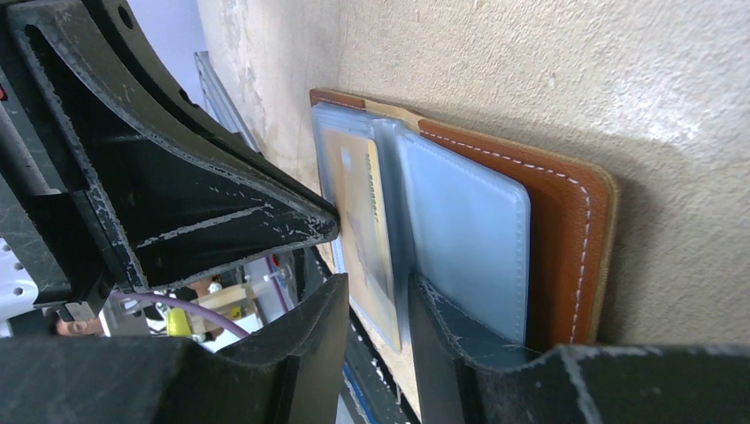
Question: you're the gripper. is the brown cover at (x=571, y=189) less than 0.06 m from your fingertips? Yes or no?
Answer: No

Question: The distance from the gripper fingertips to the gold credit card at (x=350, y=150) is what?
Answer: Around 5.2 cm, I'd say.

